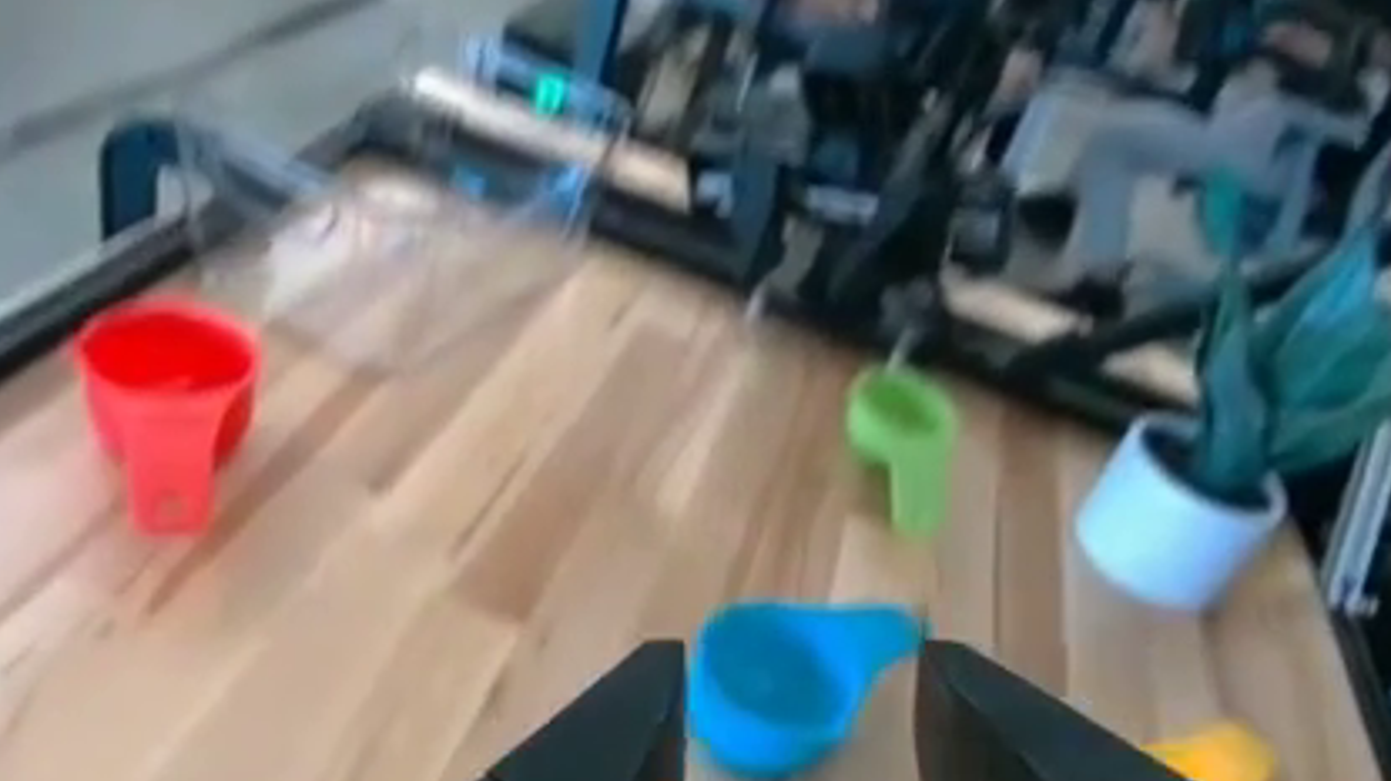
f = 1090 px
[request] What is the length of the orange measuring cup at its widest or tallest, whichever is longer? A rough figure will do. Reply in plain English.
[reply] The longest visible dimension of the orange measuring cup is 11cm.
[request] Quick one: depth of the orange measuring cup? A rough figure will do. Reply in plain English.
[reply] The orange measuring cup sits 50cm from the camera.
